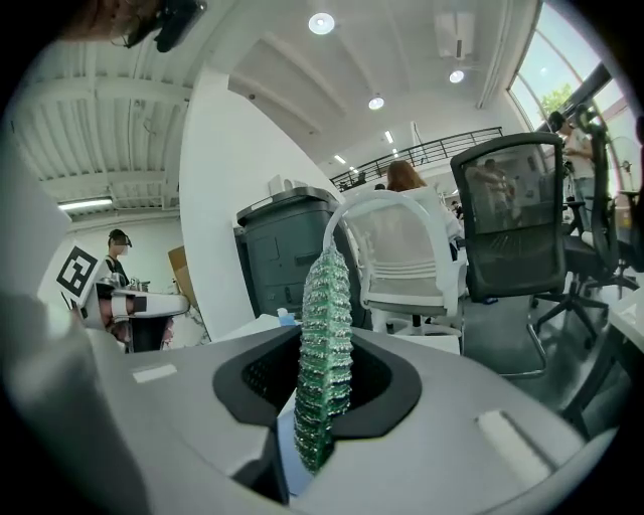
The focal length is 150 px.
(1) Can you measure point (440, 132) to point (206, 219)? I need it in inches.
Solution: 240.1 in
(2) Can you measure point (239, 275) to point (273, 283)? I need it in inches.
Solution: 7.8 in
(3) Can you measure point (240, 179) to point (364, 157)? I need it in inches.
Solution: 191.4 in
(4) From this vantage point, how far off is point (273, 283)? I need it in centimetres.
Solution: 74.0 cm
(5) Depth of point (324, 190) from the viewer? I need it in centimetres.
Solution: 70.1 cm
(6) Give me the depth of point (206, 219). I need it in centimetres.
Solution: 64.5 cm
